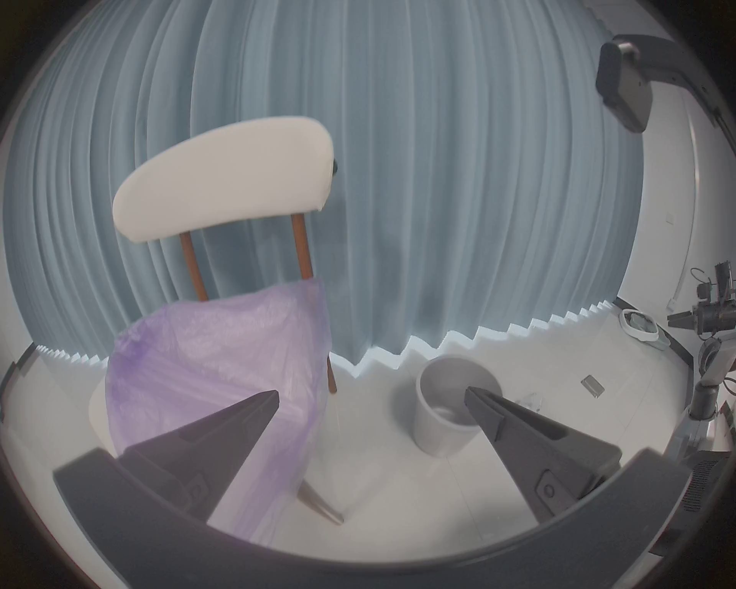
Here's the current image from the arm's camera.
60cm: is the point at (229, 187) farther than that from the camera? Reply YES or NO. NO.
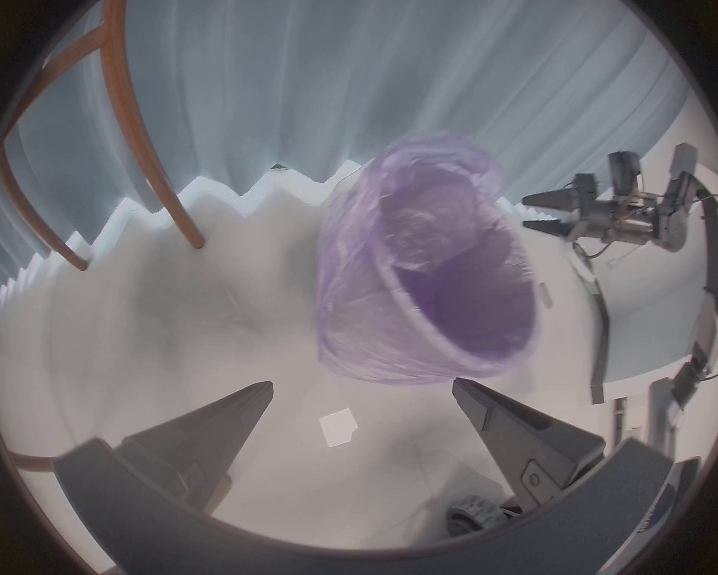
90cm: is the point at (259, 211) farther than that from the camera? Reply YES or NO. NO.
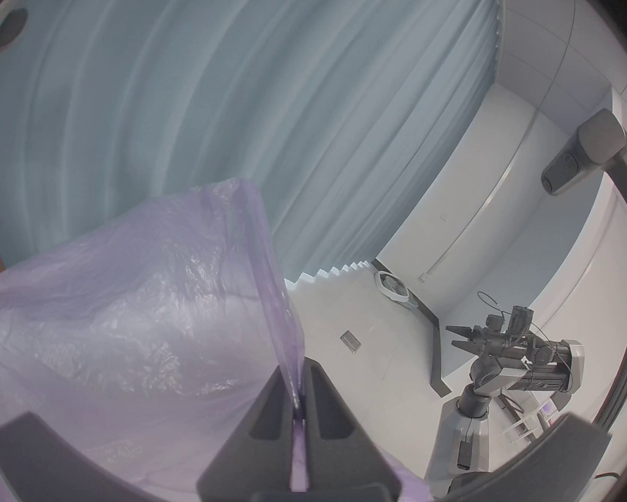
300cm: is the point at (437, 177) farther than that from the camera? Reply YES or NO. NO.
